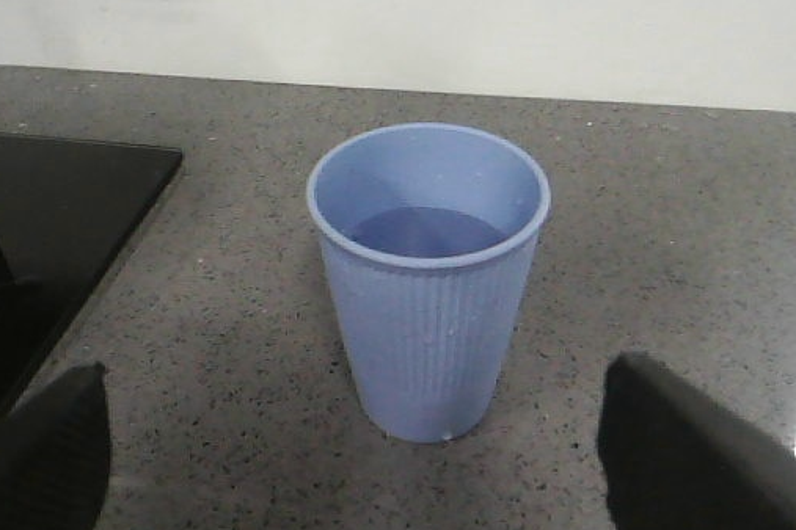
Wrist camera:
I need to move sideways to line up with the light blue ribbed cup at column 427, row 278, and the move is 2.1 centimetres to the right.
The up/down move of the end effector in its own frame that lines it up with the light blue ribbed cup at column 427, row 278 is 3.2 centimetres down.
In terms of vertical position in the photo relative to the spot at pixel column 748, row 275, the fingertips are further down.
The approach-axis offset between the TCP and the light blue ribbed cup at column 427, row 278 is 11.3 centimetres.
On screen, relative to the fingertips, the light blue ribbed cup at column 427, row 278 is higher.
